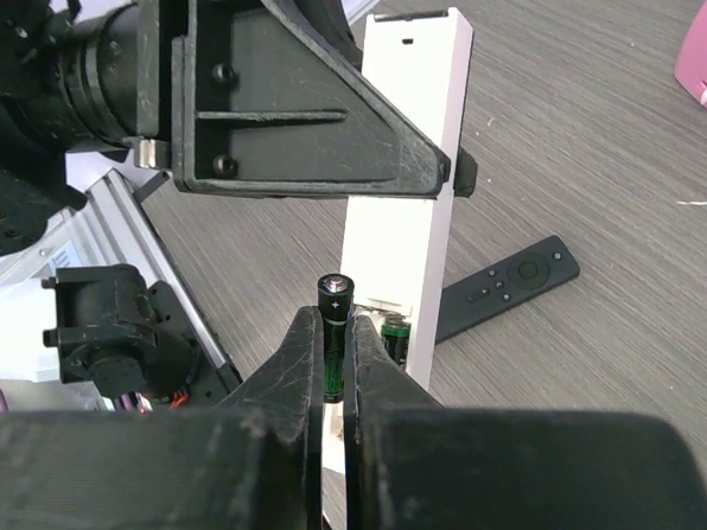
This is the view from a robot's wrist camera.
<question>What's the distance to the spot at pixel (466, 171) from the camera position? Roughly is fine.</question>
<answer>17 centimeters</answer>
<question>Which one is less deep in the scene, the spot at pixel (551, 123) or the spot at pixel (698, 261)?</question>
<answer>the spot at pixel (698, 261)</answer>
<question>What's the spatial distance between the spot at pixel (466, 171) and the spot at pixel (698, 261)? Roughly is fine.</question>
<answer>30 centimeters</answer>
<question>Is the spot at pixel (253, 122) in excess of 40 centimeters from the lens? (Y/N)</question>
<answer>N</answer>
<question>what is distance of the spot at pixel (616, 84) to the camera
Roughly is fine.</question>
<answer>46 centimeters</answer>
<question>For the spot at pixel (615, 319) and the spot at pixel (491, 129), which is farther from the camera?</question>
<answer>the spot at pixel (491, 129)</answer>
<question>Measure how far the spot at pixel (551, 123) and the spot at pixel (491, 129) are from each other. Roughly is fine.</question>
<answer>5 centimeters</answer>
